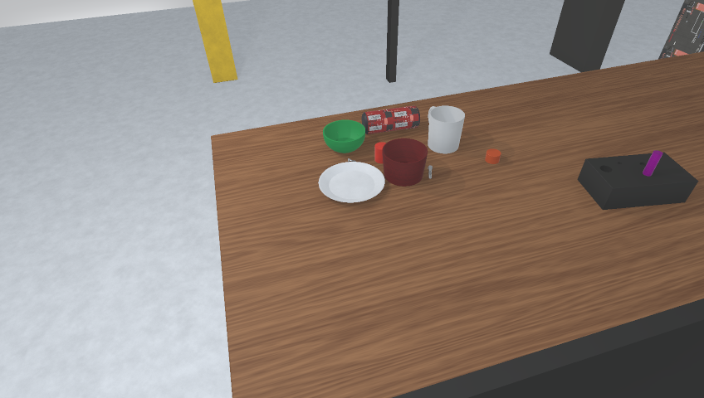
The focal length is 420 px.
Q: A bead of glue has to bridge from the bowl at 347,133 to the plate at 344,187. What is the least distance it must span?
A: About 34 mm
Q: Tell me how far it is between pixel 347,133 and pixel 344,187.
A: About 193 mm
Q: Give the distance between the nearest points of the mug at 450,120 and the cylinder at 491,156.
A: About 65 mm
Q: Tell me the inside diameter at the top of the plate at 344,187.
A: About 133 mm
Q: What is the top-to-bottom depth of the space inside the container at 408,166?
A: About 56 mm
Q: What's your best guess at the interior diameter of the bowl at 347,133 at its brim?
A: About 91 mm
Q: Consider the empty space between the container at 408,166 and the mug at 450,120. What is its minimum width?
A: About 66 mm
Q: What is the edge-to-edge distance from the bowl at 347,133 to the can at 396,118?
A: About 15 mm
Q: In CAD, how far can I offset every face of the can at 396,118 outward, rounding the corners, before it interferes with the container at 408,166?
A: About 113 mm
